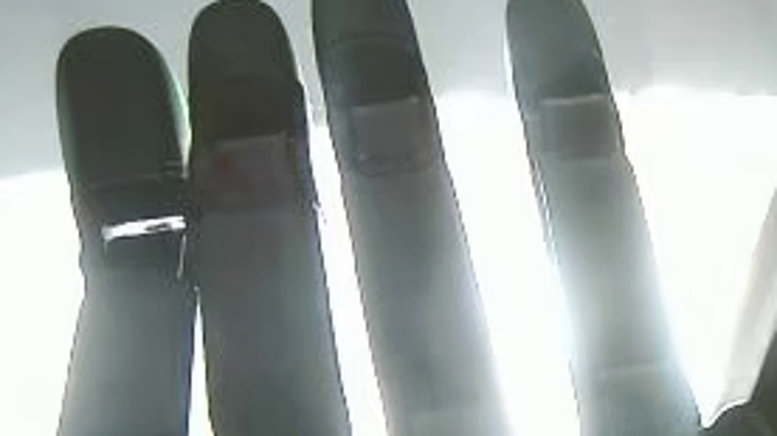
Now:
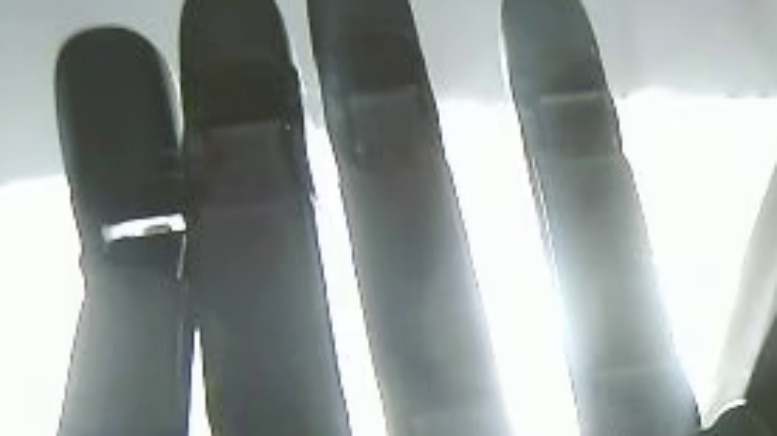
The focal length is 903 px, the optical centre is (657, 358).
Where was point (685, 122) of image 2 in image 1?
[692, 119]
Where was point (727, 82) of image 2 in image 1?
[736, 80]
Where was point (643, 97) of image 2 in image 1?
[650, 93]
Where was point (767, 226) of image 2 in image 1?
[775, 224]
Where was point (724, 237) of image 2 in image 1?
[732, 235]
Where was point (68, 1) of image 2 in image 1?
out of view
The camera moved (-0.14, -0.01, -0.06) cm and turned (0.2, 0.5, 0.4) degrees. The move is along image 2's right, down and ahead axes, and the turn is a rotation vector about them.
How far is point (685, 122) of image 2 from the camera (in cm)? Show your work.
Match in image 1: (692, 119)
Lens distortion: small
Corrected for the turn = (692, 119) rotated by (-0.2, -0.5, -0.4) degrees = (682, 122)
Parallax in x = 682 - 685 = -3 px, too small to triangulate
Estimated depth ~ 70.0 cm
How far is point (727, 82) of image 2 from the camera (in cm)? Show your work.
Match in image 1: (736, 80)
Lens distortion: small
Corrected for the turn = (736, 80) rotated by (-0.2, -0.5, -0.4) degrees = (726, 83)
Parallax in x = 726 - 727 = -1 px, too small to triangulate
Estimated depth ~ 71.0 cm
